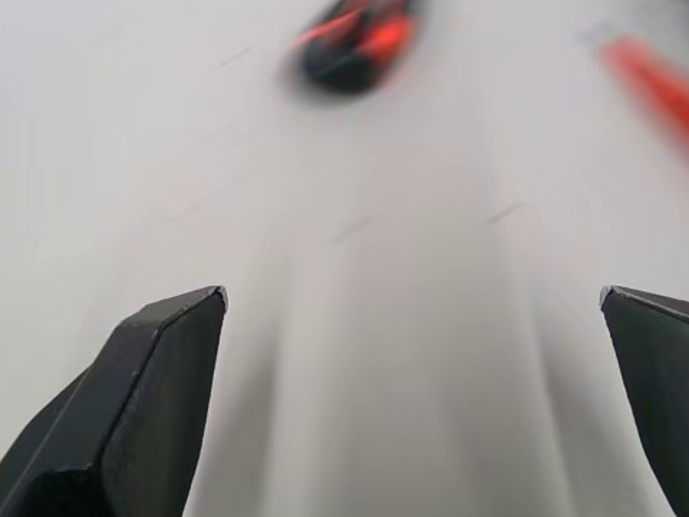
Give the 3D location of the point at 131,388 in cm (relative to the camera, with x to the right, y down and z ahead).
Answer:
(-2.4, 1.5, 6.5)

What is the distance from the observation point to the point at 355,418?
136 millimetres

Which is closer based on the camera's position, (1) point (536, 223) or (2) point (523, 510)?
(2) point (523, 510)

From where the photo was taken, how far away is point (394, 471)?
0.13m

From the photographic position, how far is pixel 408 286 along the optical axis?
0.531 ft

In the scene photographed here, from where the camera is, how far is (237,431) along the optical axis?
134 mm

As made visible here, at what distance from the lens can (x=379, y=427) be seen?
0.441 feet

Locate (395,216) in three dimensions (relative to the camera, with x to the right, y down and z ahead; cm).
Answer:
(1.6, -1.3, 18.0)

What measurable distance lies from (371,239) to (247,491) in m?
0.08

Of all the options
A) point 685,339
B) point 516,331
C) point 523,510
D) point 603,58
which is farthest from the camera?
point 603,58

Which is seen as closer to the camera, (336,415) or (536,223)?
(336,415)

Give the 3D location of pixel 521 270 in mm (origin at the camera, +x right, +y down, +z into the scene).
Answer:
(52, 4, 165)

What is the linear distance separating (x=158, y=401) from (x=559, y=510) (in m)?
0.09

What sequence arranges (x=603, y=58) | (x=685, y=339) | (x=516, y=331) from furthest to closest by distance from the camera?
(x=603, y=58)
(x=516, y=331)
(x=685, y=339)

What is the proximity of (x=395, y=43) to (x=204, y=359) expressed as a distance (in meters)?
0.17

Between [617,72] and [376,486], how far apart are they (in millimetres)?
190

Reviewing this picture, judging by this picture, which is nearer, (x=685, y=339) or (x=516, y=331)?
(x=685, y=339)

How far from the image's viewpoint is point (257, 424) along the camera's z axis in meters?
0.14

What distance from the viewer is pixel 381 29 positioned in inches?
8.78

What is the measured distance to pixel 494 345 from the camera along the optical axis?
0.15 metres

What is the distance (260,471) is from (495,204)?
110 millimetres

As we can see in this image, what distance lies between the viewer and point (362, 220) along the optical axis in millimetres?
179
